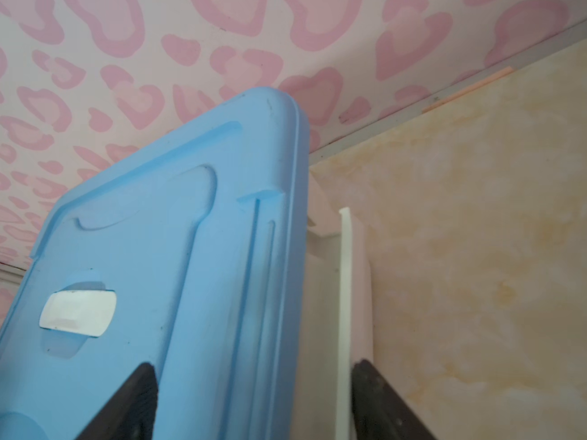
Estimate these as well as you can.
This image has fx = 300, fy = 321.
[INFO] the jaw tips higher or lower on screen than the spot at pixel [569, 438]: higher
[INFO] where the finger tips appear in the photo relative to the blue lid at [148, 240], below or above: below
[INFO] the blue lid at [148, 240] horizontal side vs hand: left
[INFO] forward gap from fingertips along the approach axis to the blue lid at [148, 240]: 0.09 m
